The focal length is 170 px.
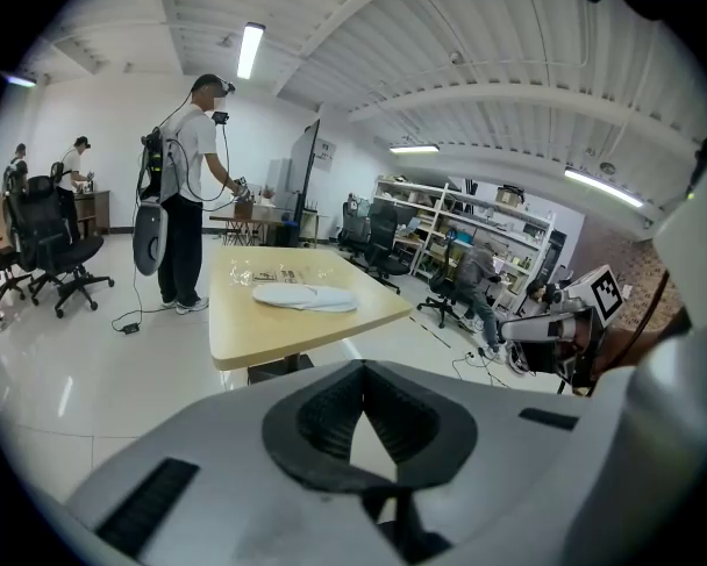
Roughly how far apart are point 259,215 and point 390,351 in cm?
175.2

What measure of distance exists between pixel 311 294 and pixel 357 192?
416.6 cm

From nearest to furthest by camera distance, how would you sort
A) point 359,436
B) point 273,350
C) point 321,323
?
1. point 273,350
2. point 321,323
3. point 359,436

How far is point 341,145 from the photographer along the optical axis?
123.94 inches

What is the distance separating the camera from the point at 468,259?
6.162 ft

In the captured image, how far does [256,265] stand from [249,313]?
10.73 inches

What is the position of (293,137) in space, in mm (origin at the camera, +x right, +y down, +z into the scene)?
(-1173, -2762, 2665)

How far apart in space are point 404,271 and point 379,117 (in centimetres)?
317.0

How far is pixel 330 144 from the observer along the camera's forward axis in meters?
3.015

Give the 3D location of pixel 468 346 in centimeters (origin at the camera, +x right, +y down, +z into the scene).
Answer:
(128.6, 73.7, 170.7)

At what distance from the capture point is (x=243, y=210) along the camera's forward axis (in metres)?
1.374

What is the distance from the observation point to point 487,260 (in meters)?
1.754

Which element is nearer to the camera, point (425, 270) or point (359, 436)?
point (359, 436)

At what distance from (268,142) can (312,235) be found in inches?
81.01

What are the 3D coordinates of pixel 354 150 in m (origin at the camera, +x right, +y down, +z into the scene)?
(-0.010, -2.995, 3.372)

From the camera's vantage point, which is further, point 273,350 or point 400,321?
point 400,321

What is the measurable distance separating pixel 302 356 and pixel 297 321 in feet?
2.940

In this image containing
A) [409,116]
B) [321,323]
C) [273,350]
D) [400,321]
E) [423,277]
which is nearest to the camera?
[273,350]

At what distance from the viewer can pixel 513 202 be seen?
82.20 inches

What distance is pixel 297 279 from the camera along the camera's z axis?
22.81 inches

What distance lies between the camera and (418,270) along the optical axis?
353.6 cm

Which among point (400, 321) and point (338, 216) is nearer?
point (400, 321)

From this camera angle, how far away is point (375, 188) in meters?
4.231
